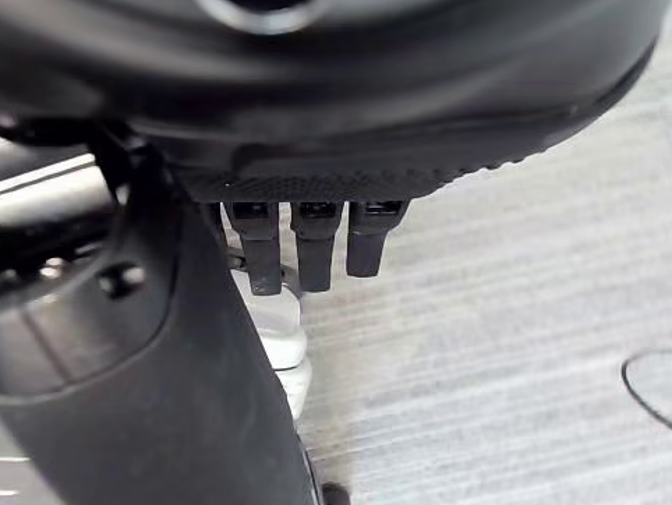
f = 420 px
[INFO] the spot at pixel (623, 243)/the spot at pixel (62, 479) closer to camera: spot at pixel (62, 479)
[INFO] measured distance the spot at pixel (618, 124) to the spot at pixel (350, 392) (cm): 54.6
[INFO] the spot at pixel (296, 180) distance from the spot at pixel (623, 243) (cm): 70.0
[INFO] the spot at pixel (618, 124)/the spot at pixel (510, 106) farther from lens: spot at pixel (618, 124)
